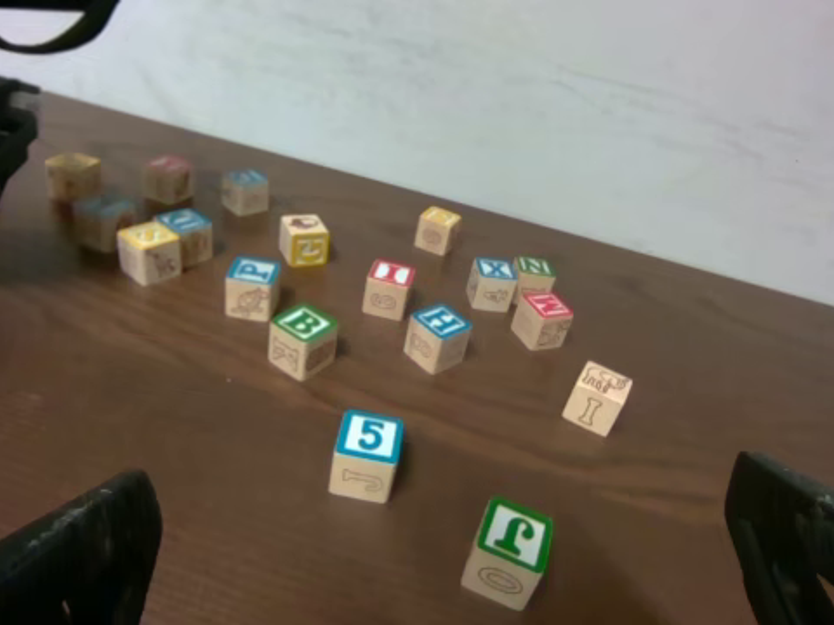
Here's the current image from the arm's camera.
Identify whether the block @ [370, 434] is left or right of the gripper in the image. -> Left!
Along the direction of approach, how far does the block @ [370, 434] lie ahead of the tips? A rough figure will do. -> The block @ [370, 434]: 6 inches.
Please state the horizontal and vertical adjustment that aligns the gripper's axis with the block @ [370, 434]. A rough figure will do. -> Move 1 inch left and 4 inches down.
